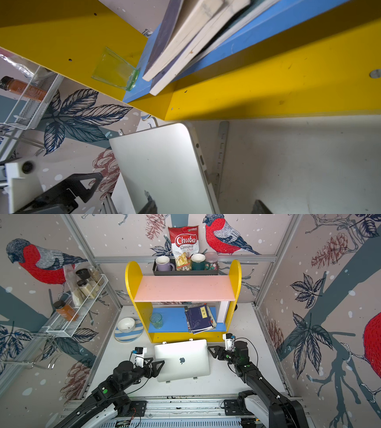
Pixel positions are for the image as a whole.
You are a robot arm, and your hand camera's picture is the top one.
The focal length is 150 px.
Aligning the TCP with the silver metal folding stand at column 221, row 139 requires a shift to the right.
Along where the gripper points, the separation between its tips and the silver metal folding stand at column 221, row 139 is 0.176 m.
